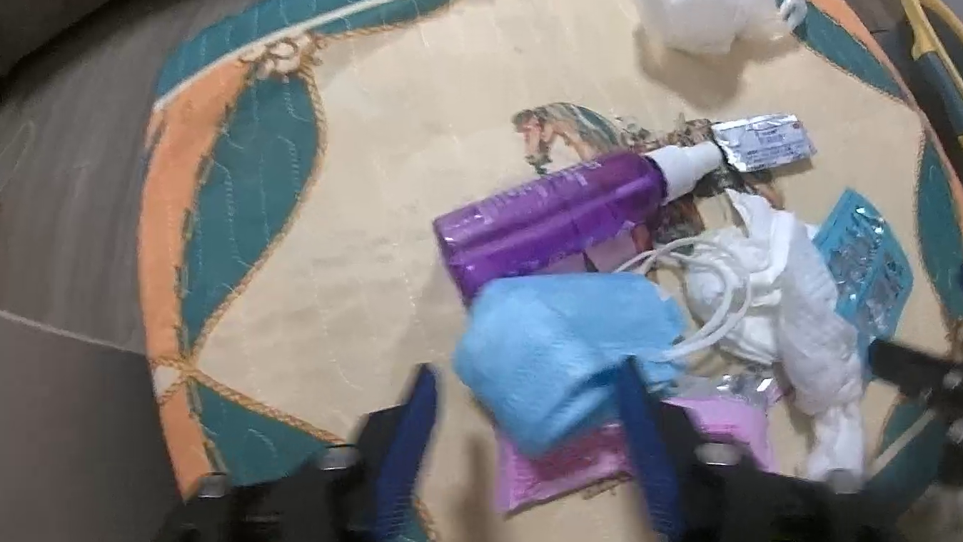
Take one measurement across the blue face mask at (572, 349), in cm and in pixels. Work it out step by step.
Physical span ≈ 4.9 cm
Edge pixels: (536, 275), (607, 420)
Span in the image = √((607 - 536)² + (420 - 275)²) = 161 px
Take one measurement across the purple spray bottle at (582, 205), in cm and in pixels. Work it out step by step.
Physical span ≈ 3.0 cm
Edge pixels: (566, 168), (598, 242)
Span in the image = √((598 - 566)² + (242 - 168)²) = 81 px
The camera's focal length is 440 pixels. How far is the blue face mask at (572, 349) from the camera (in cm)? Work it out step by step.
Depth = focal length × physical span / span in the image = 440 × 4.9 / 161 = 13.4 cm
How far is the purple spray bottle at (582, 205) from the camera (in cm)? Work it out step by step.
Depth = focal length × physical span / span in the image = 440 × 3.0 / 81 = 16.3 cm
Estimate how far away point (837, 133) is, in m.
0.206
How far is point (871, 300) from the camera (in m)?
0.155
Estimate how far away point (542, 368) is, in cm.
12.1
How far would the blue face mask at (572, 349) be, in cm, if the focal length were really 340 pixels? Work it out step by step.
Depth = focal length × physical span / span in the image = 340 × 4.9 / 161 = 10.3 cm
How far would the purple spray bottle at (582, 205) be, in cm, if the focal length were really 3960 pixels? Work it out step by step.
Depth = focal length × physical span / span in the image = 3960 × 3.0 / 81 = 146.7 cm
